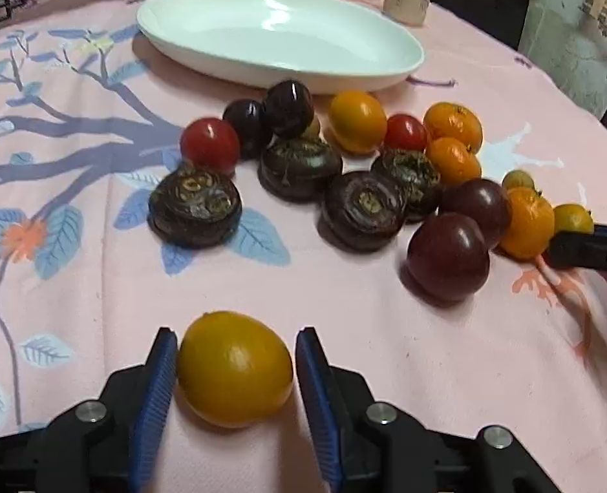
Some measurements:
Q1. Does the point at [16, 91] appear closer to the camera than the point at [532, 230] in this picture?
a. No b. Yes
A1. a

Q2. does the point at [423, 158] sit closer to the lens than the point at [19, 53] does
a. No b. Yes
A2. b

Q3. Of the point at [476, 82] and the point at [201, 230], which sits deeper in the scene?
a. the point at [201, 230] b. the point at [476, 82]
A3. b

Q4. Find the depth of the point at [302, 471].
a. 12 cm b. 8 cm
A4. a

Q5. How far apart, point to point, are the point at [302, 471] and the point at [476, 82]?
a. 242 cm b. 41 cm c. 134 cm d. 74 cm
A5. b

